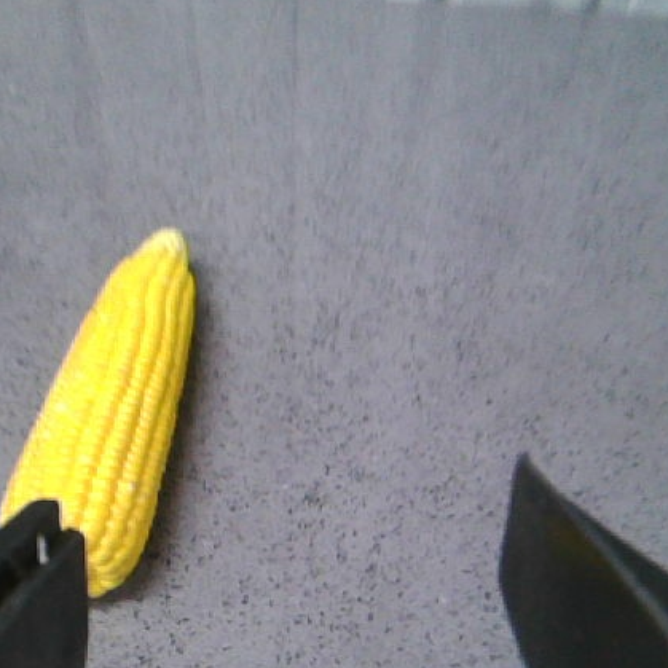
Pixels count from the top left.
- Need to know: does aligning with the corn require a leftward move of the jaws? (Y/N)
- Y
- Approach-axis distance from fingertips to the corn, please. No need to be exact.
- The corn is 14 centimetres ahead.
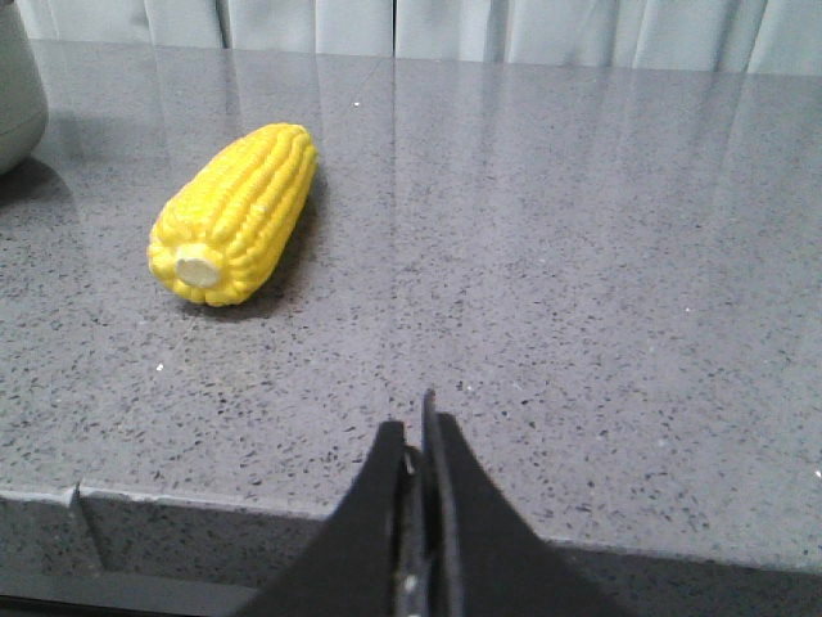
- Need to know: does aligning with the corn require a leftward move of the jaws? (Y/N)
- Y
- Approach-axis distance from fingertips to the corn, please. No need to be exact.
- The corn is 14 centimetres ahead.
